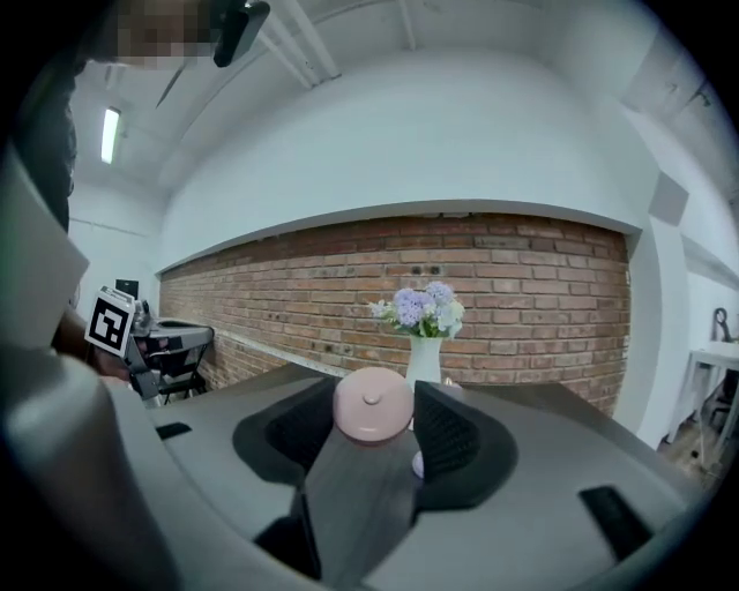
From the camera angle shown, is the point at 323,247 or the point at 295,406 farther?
the point at 323,247

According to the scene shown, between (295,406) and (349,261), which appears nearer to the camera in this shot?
(295,406)

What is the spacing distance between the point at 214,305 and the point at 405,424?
65.79 inches

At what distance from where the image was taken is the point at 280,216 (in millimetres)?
749

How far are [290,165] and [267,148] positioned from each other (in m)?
0.410

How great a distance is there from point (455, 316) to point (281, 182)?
1021 mm

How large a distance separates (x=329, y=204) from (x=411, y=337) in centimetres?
60.7

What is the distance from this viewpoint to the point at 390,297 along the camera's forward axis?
0.696m

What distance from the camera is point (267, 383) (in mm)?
532

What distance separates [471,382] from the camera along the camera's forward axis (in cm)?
57.6

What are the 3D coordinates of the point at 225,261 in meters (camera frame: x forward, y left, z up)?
(1.093, 1.140, 0.265)

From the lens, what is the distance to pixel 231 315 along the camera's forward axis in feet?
3.360

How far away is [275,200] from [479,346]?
3.798ft

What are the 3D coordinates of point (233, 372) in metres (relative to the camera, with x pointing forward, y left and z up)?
(0.998, 1.009, -0.552)

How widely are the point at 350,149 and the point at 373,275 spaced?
1.945ft

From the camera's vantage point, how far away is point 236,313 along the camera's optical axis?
1.006m

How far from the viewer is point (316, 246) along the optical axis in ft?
2.695

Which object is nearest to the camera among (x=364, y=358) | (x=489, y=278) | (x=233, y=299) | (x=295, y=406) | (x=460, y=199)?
(x=295, y=406)

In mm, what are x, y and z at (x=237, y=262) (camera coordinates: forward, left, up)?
(1034, 962, 235)

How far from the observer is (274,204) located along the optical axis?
30.40 inches

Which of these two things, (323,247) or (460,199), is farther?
(323,247)

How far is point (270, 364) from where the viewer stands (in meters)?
0.877

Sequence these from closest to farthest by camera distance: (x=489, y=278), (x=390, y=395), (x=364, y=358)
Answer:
(x=390, y=395) → (x=489, y=278) → (x=364, y=358)
